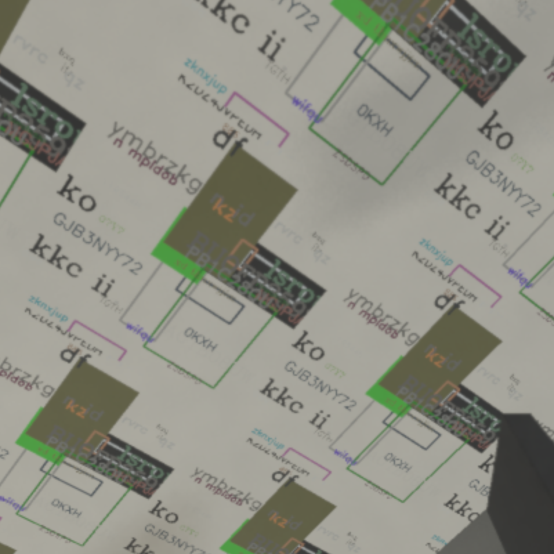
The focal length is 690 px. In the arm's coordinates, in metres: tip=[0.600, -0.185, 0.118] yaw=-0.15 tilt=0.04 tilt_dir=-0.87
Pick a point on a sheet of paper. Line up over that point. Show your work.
Sheet of paper: pixel (228, 271)
Where the gripper would land: (215, 347)
Error right in the picture ≈ 0.004 m
Error up in the picture ≈ 0.020 m
Picture right, in the arm's axes = (cos(yaw), sin(yaw)) = (cos(-0.15), sin(-0.15)) = (0.989, -0.149)
Picture up, in the arm's axes = (-sin(yaw), cos(yaw)) = (0.149, 0.989)
Move = error right × picture right + error up × picture up = 0.004 × (0.989, -0.149) + 0.020 × (0.149, 0.989) = (0.007, 0.019) m
New position = tip + move = (0.600, -0.185) + (0.007, 0.019) = (0.607, -0.166) m
Length of the move = √(0.007² + 0.019²) = 0.02025 m
Lined up to begin with (within 0.02 m)? 0.02025 ≥ 0.02, so no
